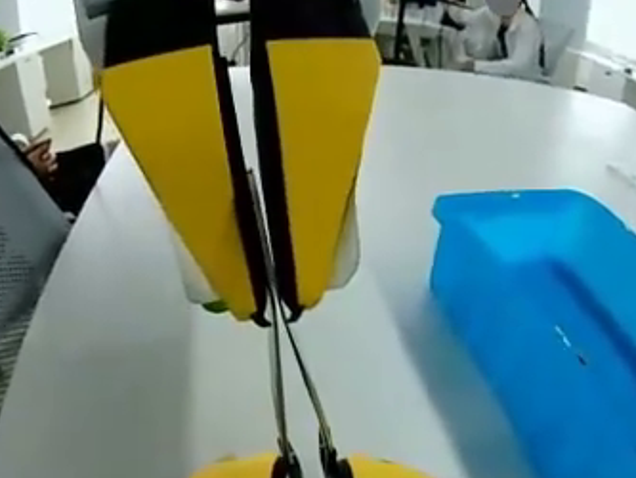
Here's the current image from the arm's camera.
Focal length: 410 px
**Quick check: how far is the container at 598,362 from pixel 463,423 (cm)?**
Estimated: 9.3 cm.

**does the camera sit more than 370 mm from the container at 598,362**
no

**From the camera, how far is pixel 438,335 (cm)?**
It's 19.3 cm away.

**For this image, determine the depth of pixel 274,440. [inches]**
Close to 5.7 in.

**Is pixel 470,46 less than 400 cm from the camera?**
yes

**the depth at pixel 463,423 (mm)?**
Close to 151 mm.

